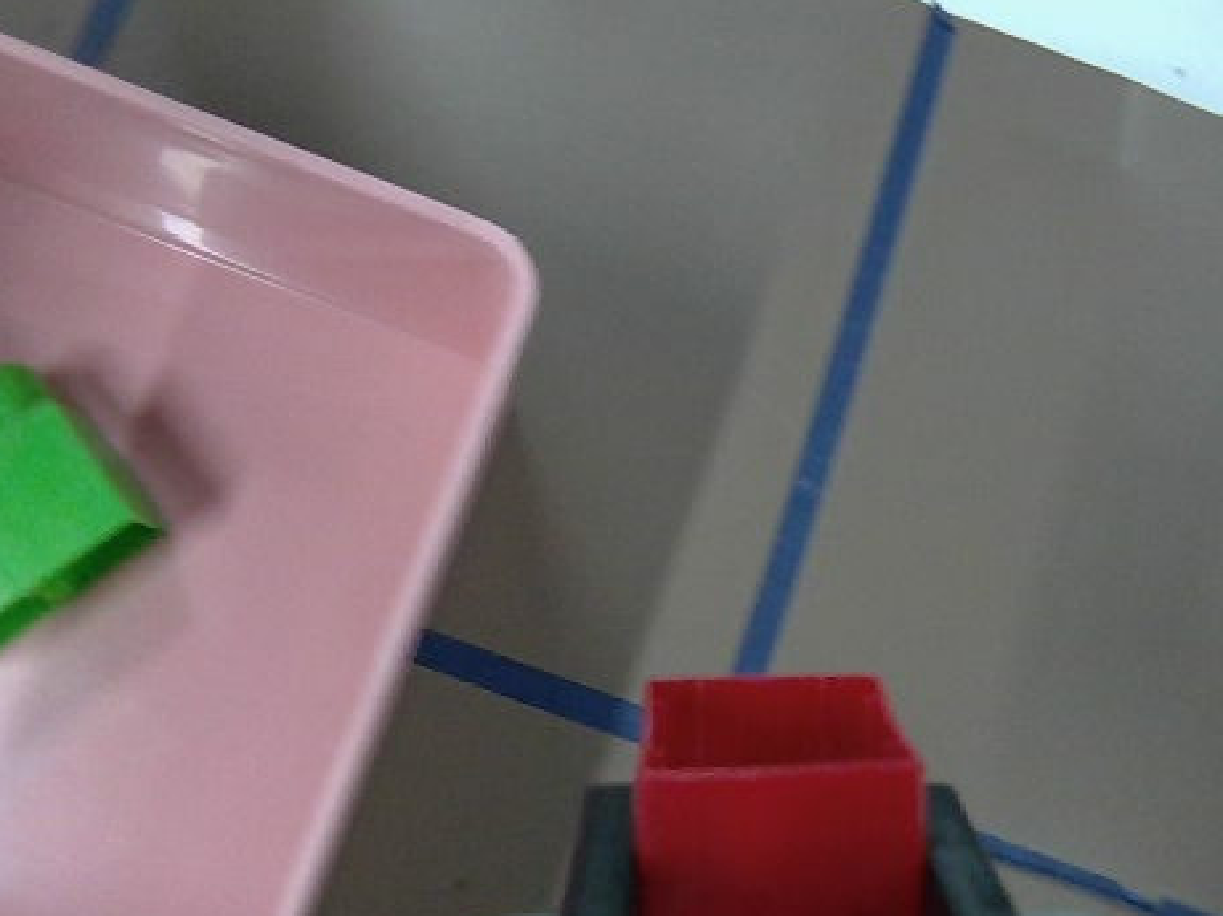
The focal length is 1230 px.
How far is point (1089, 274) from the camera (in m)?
0.374
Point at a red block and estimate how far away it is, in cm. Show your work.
Pixel: (781, 787)
Endpoints: (638, 865), (924, 865)
Size in the image = 924 − 638 = 286 px
Real size ≈ 3.1 cm
Depth = focal length × real size / size in the image = 1230 × 3.1 / 286 = 13.3 cm
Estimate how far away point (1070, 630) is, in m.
0.355
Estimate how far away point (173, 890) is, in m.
0.325
